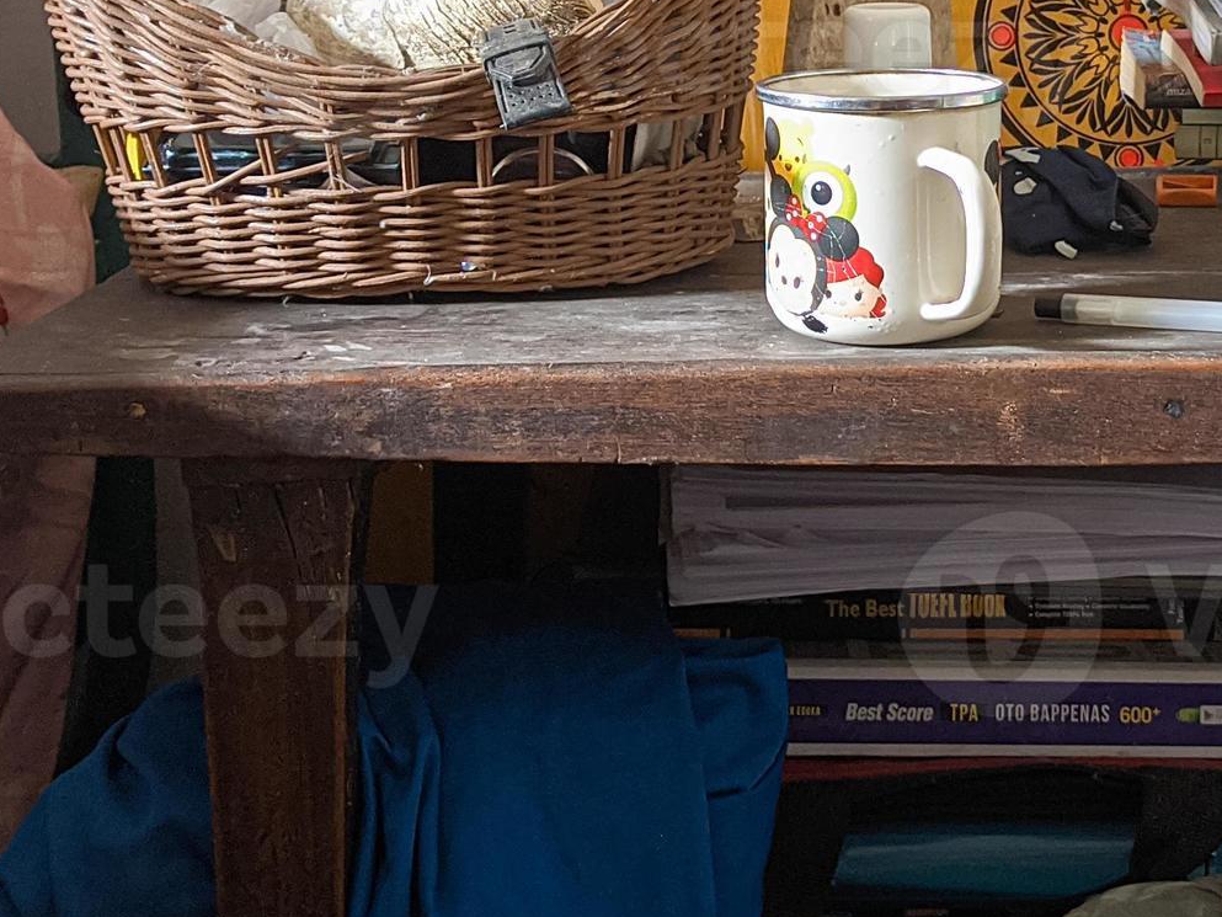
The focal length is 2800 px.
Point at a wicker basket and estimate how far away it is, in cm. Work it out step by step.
Location: (407, 137)
Opposite edges: (80, 111), (742, 143)
Size in the image = sqrt((742 - 80)^2 + (143 - 111)^2) = 663 px
Real size: about 23.6 cm
Distance from the camera = focal length * real size / size in the image = 2800 * 23.6 / 663 = 99.7 cm
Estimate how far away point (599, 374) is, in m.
0.915
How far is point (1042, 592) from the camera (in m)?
1.112
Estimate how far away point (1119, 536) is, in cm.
108.4
